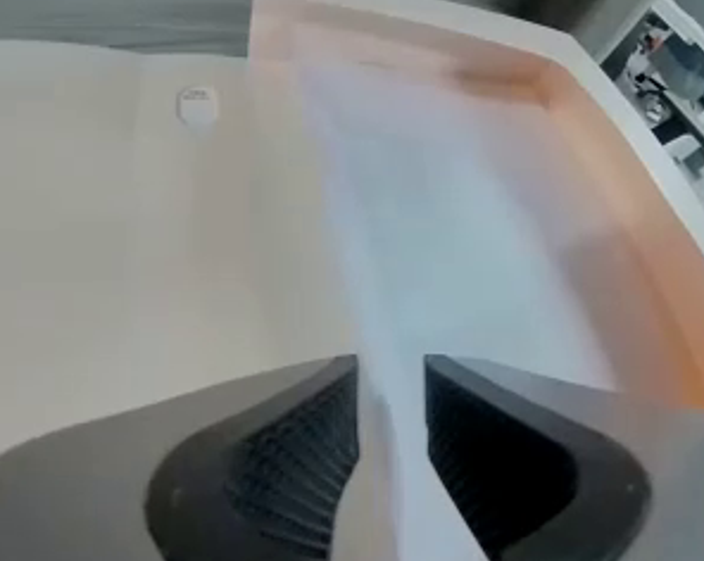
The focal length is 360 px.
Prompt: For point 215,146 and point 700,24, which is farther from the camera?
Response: point 700,24

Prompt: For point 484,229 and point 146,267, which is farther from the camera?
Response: point 484,229

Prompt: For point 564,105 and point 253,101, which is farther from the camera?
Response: point 564,105

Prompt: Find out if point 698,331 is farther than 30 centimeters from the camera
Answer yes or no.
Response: no

